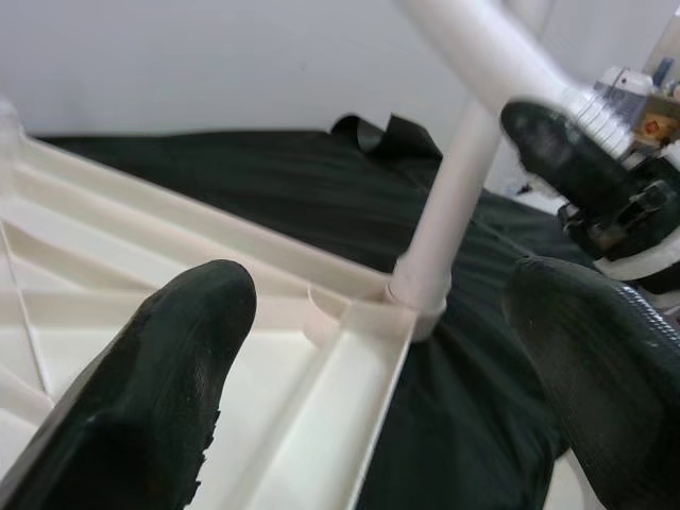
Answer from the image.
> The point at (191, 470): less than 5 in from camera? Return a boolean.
True
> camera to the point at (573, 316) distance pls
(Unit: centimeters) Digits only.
7.6
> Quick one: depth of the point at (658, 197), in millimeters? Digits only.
198
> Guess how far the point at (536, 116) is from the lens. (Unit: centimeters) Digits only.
19.7
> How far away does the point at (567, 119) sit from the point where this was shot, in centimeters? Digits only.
19.4
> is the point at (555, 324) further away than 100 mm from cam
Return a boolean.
False
